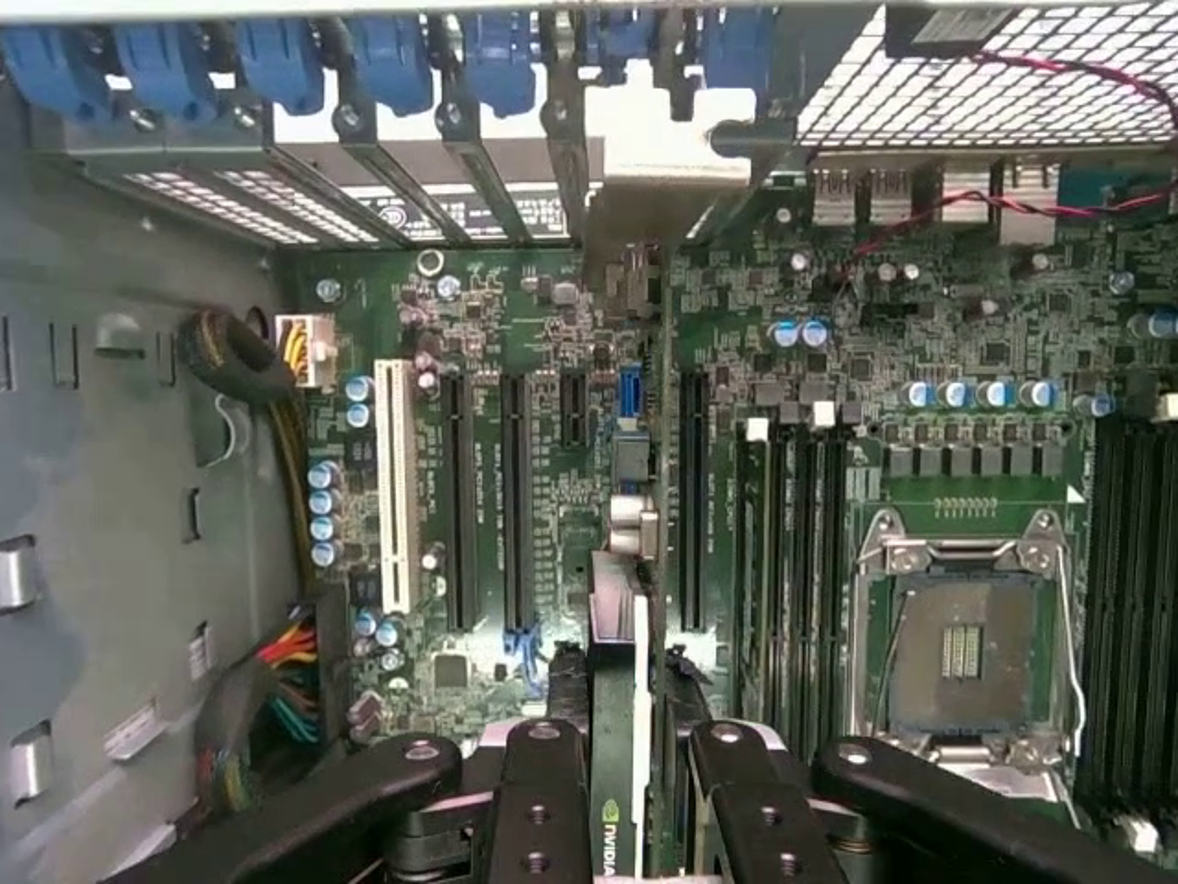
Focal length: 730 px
Query: How wide is the empty CPU socket seen at x=967, y=636 where the fingers would close on it? (Unit: centimetres) Round it. Digits only.
Result: 5
Query: Of the gpu seen at x=617, y=636 and the green motherboard seen at x=554, y=369, which has the smaller depth?
Result: gpu
Query: What is the distance between the camera and the empty CPU socket seen at x=967, y=636? (Unit: centimetres) Round it. Digits only.
Result: 25
